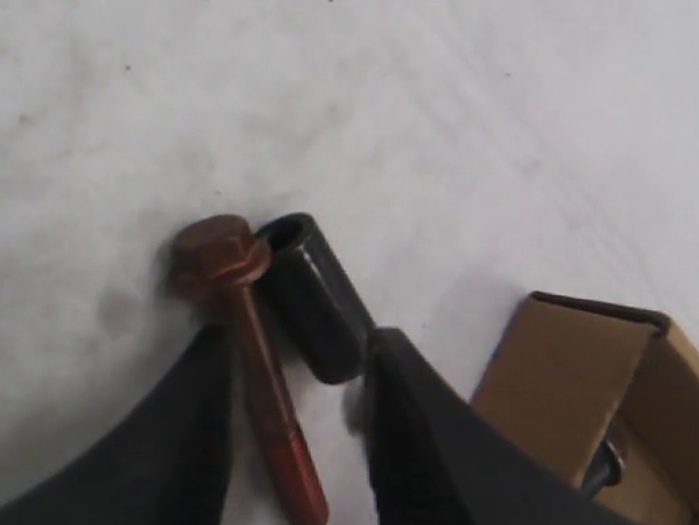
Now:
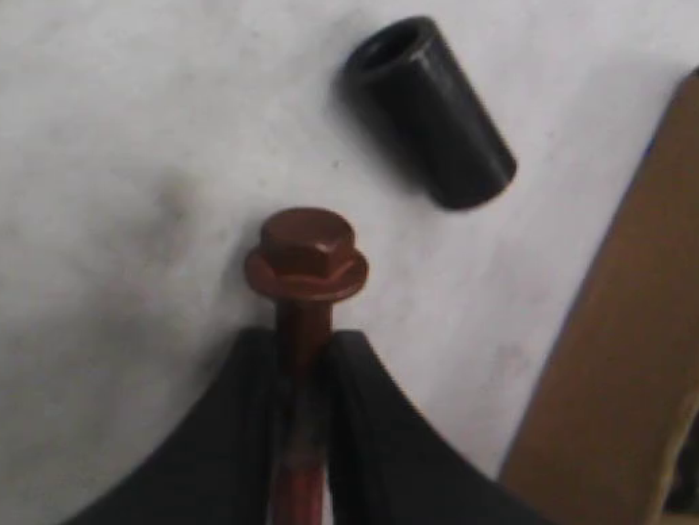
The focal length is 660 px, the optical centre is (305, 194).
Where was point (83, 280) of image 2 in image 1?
[19, 377]
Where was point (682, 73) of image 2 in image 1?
[521, 296]
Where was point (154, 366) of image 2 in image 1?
hidden
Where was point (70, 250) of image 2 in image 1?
[17, 346]
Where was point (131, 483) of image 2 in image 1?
on the gripper
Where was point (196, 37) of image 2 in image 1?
[172, 185]
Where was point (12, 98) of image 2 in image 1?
[13, 201]
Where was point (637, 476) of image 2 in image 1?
out of view
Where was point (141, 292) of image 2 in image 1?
[66, 399]
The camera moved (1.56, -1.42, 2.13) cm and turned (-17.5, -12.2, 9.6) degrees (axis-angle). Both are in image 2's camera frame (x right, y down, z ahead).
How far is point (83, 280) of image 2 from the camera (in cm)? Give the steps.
Match in image 1: (19, 377)
Lens distortion: small
Without the rotation = (19, 377) rotated by (17.5, 12.2, -9.6) degrees = (197, 196)
Parallax in x = 197 - 83 = 114 px
Pixels from centre = 197 - 305 = -108 px
Depth = (focal length * move right - pixels from centre * move ahead) / parallax = (660 * 1.56 - (-108) * 2.13) / 114 = (1029.6 - (-230.04)) / 114 = 1259.64 / 114 = 11.0 cm
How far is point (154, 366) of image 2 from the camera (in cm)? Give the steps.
Match in image 1: hidden, so can't triangulate
Depth ≈ 11.9 cm
